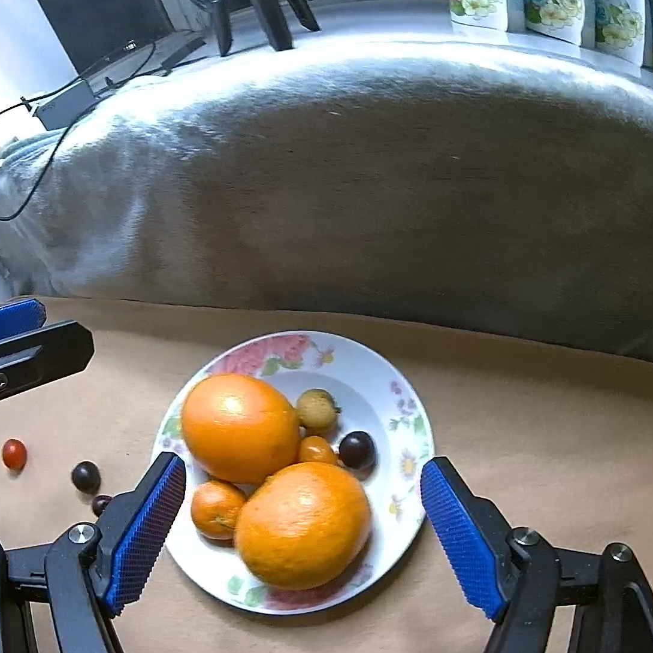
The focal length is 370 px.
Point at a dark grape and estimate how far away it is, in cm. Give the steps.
Pixel: (356, 449)
Endpoints: (357, 431), (357, 471)
Span in the image = 471 - 431 = 40 px
True span ≈ 2.4 cm
Depth = focal length · true span / span in the image = 370 · 2.4 / 40 = 22.2 cm
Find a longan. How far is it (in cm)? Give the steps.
Pixel: (317, 407)
Endpoints: (306, 390), (328, 432)
Span in the image = √((328 - 306)² + (432 - 390)²) = 47 px
True span ≈ 3.0 cm
Depth = focal length · true span / span in the image = 370 · 3.0 / 47 = 23.6 cm
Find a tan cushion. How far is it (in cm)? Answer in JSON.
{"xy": [538, 440], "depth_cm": 19.6}
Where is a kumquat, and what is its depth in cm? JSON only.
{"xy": [317, 450], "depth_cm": 21.4}
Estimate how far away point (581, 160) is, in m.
0.106
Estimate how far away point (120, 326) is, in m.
0.352
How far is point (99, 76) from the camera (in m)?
0.454
